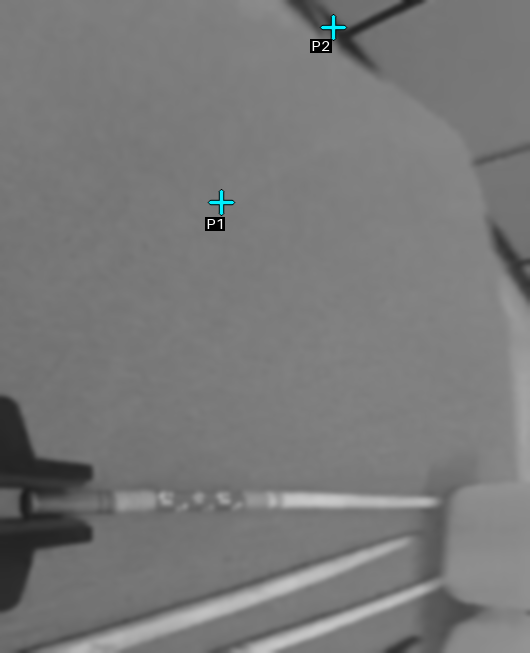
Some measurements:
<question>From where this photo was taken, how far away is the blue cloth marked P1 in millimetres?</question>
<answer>approximately 236 mm</answer>
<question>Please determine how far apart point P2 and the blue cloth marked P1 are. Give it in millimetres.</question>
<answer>approximately 1332 mm</answer>
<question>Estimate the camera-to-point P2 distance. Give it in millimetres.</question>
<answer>approximately 1354 mm</answer>
